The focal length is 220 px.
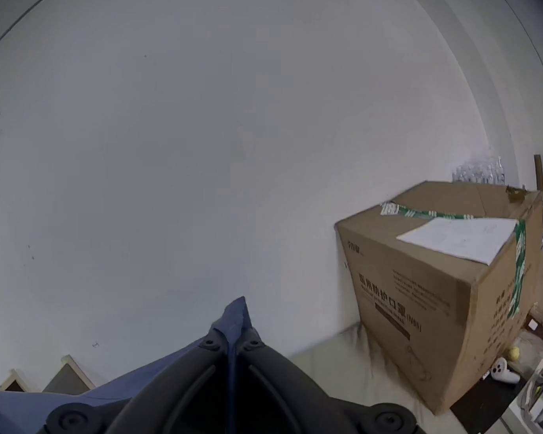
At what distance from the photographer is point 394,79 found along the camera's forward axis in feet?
2.814

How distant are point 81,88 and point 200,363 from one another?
1.129 m

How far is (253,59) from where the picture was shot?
747 millimetres

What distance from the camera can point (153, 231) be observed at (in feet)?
2.469

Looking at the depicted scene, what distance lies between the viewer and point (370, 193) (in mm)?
898

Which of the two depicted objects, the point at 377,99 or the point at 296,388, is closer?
the point at 296,388

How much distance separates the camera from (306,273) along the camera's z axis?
88.4cm

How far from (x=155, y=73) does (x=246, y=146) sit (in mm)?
478

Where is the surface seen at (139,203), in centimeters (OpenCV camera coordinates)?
(-48.4, -5.8, 73.3)

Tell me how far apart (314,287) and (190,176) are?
65.6 centimetres

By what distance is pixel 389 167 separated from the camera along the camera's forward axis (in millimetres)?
903

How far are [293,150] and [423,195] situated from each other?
56.4 cm

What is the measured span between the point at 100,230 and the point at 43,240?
0.360m

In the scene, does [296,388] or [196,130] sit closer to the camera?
[296,388]

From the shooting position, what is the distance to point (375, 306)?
74.8 cm

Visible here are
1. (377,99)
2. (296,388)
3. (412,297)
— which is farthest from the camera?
(377,99)

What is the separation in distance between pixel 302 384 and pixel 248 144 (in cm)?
79.9

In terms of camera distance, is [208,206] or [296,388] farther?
[208,206]

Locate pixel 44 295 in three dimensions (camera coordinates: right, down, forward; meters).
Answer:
(-1.105, 0.370, 0.654)

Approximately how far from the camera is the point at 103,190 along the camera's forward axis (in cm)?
69.6

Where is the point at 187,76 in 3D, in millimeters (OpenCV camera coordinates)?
(-293, -550, 711)

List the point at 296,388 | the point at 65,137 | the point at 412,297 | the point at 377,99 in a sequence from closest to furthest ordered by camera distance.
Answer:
1. the point at 296,388
2. the point at 412,297
3. the point at 65,137
4. the point at 377,99

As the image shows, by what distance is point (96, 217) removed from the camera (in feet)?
2.292
